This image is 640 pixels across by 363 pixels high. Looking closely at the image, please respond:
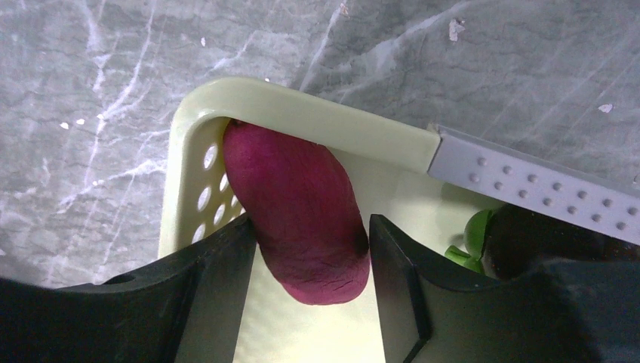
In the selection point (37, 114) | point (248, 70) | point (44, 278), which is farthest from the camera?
point (44, 278)

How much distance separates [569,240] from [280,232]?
10.4cm

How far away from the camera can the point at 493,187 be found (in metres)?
0.079

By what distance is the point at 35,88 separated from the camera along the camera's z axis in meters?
0.175

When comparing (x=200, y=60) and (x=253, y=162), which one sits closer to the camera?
(x=253, y=162)

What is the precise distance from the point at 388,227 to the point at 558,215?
54 millimetres

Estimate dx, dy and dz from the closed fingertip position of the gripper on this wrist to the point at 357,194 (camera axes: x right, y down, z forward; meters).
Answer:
(0.022, -0.011, 0.025)

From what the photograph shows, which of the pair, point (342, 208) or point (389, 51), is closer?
point (342, 208)

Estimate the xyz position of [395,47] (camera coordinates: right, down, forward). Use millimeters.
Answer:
(31, -59, 146)

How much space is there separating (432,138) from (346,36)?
9.0 cm

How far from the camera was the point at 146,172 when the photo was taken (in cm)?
18.6

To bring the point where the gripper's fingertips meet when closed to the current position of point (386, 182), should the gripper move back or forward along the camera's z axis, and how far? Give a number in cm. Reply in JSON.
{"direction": "forward", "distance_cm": 2.0}

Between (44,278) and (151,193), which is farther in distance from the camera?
(44,278)

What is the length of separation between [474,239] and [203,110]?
0.416ft

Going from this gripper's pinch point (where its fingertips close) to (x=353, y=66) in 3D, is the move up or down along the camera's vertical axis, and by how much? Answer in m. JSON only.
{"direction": "up", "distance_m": 0.071}

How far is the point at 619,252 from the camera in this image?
111 millimetres

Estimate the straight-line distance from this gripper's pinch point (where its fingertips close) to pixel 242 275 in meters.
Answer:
0.039

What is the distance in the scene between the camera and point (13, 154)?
193 mm

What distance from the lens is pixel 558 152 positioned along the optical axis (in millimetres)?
155

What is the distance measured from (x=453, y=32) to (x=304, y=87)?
0.070 meters

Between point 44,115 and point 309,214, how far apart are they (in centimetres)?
16.9

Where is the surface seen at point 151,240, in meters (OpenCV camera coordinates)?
(-0.110, 0.038, 0.205)

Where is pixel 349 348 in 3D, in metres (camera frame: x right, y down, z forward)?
(0.016, 0.112, 0.217)

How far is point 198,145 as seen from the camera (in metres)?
0.088

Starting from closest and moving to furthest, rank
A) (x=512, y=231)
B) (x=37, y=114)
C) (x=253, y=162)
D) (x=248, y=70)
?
(x=253, y=162) → (x=512, y=231) → (x=248, y=70) → (x=37, y=114)

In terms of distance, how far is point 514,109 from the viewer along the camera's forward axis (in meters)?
0.150

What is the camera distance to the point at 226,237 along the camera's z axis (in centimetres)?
11.0
